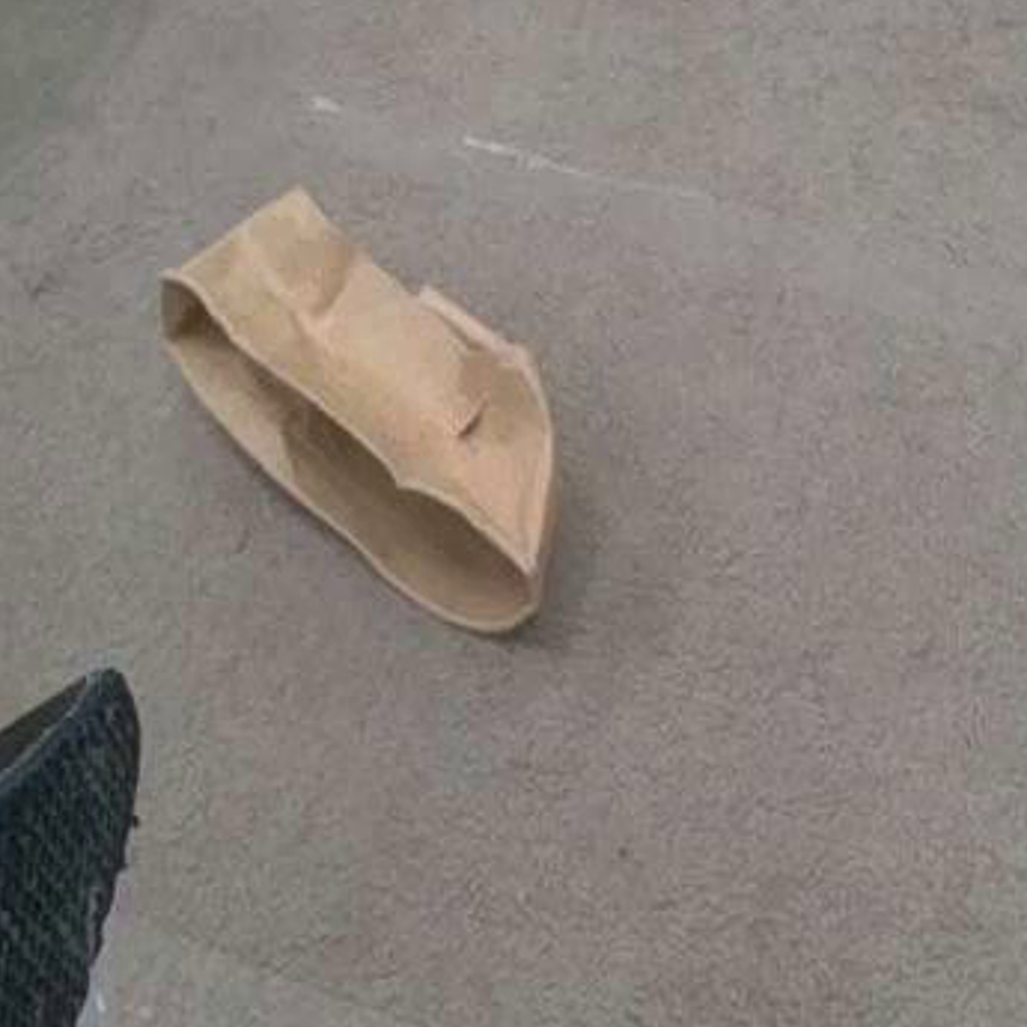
**Question:** Actual length of the brown paper bag seen at column 367, row 394, please.
1: 18.3 centimetres
2: 29.8 centimetres
**Answer:** 1

**Question:** How far is the brown paper bag seen at column 367, row 394 from where the picture was taken?
1: 56.4 centimetres
2: 92.2 centimetres
**Answer:** 1

